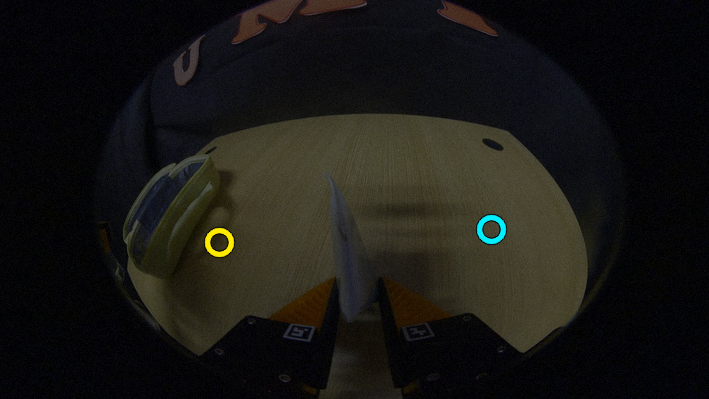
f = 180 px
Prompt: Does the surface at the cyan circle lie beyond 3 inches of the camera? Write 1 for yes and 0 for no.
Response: 1

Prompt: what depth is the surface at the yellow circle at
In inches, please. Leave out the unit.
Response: 7.7

